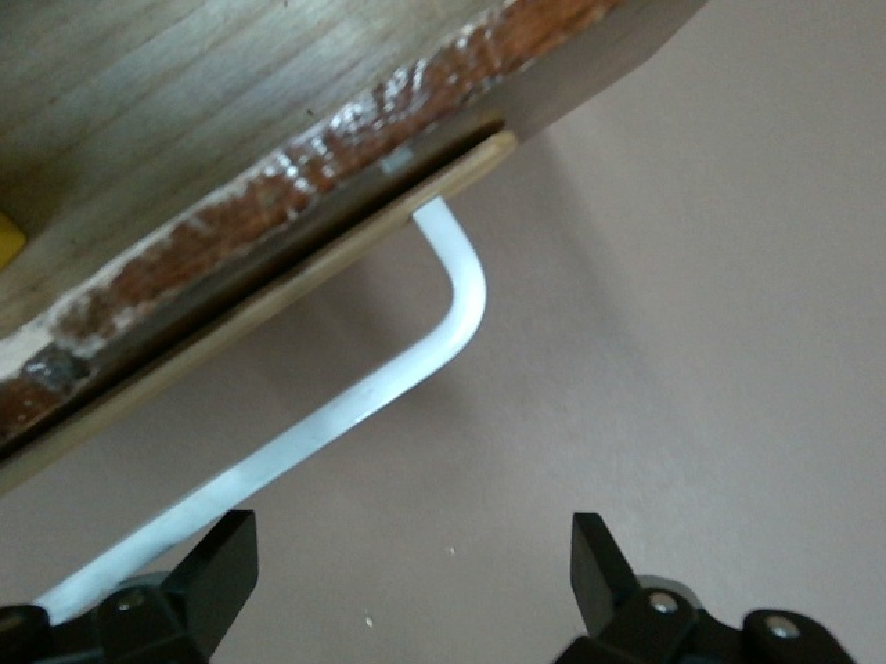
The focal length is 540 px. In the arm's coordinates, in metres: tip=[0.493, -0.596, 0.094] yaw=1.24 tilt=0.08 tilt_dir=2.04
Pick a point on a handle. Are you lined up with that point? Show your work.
Handle: pixel (417, 360)
Going straight down, the gripper lands at: (415, 456)
Error right in the picture ≈ 0.002 m
Error up in the picture ≈ 0.058 m
Picture right, in the arm's axes = (cos(yaw), sin(yaw)) = (cos(1.24), sin(1.24)) = (0.325, 0.946)
Picture up, in the arm's axes = (-sin(yaw), cos(yaw)) = (-0.946, 0.325)
Move = error right × picture right + error up × picture up = 0.002 × (0.325, 0.946) + 0.058 × (-0.946, 0.325) = (-0.054, 0.021) m
Goal = tip + move = (0.493, -0.596) + (-0.054, 0.021) = (0.439, -0.575) m
Length of the move = √((-0.054)² + 0.021²) = 0.058 m
Lined up (within 0.02 m)? 0.058 ≥ 0.02, so no
